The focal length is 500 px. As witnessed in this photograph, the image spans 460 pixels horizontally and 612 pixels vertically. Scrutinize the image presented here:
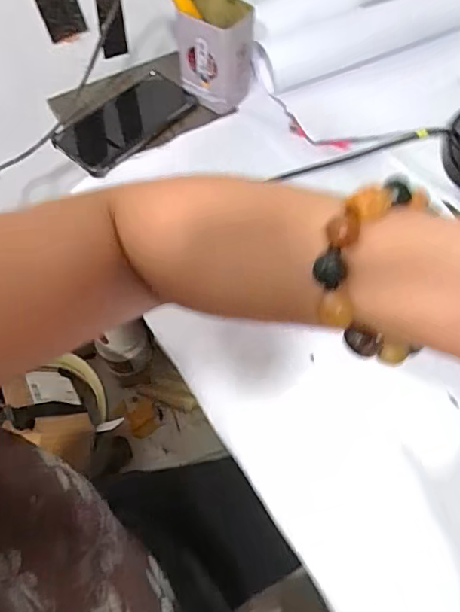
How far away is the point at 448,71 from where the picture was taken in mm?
653

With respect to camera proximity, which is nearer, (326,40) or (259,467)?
(259,467)

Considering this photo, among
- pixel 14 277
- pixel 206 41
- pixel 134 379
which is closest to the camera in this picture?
pixel 14 277

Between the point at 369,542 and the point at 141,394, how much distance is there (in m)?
0.84

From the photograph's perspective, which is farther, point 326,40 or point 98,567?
point 326,40

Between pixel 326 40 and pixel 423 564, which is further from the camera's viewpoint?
pixel 326 40

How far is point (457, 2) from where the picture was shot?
64.1cm

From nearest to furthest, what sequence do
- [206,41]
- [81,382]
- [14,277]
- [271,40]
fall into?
[14,277] → [206,41] → [271,40] → [81,382]

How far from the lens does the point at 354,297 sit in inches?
7.39

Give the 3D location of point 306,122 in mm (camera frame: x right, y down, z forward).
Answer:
(102, -245, 644)

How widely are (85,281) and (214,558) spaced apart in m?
0.45

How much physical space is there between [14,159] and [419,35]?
56.2 centimetres

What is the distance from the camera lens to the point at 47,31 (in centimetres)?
56.8

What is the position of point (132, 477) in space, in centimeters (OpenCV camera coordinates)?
(-11.8, 20.9, 62.7)

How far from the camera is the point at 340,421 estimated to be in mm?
460

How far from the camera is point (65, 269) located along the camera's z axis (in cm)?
26.6

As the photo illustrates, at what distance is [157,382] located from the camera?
120.2cm

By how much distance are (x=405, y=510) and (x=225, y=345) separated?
212 millimetres

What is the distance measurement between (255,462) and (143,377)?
77.7 cm

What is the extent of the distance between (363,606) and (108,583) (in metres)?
0.24

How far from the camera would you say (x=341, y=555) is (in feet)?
1.43

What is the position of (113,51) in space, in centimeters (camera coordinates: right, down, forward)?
(-14.8, -32.5, 62.3)

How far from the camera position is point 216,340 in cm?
47.3
